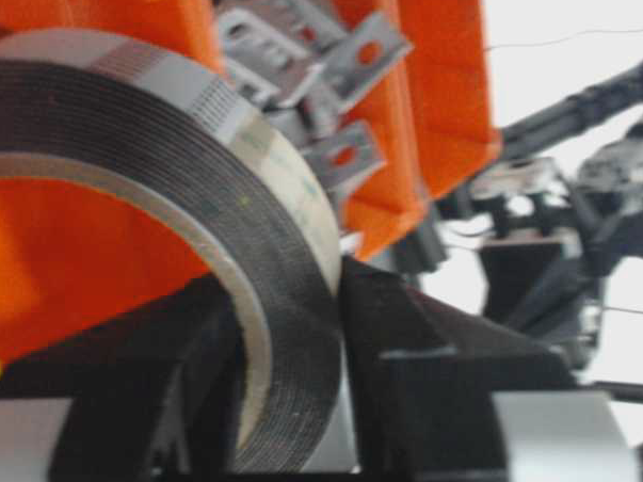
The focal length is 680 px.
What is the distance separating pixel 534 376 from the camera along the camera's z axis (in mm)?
92

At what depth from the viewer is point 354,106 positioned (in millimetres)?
267

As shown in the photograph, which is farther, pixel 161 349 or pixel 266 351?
pixel 266 351

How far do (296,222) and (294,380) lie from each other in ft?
0.111

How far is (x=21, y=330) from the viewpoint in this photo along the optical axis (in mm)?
191

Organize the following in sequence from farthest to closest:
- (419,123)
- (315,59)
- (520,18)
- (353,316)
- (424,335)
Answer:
1. (520,18)
2. (419,123)
3. (315,59)
4. (353,316)
5. (424,335)

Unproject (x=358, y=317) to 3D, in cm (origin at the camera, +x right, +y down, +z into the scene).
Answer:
(0.7, 1.3, 11.9)

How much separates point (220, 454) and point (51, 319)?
10.0cm

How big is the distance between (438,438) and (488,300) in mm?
254

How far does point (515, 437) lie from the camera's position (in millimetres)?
78

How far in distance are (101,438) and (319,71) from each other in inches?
6.34

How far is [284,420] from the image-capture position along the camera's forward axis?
0.140 meters

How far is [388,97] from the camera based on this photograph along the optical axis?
0.264 meters

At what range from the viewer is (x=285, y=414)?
0.139 metres

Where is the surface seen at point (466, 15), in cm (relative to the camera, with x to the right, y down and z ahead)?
(7.1, -11.1, 33.5)

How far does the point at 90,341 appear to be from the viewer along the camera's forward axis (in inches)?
4.01

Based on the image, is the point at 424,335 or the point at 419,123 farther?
the point at 419,123

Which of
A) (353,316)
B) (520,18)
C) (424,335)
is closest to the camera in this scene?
(424,335)

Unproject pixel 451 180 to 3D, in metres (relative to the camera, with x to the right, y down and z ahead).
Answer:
(0.071, -0.033, 0.370)

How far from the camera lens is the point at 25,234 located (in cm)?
19.3

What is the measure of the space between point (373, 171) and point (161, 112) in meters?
0.158

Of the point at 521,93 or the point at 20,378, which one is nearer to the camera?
the point at 20,378

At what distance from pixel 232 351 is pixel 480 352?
0.060 meters
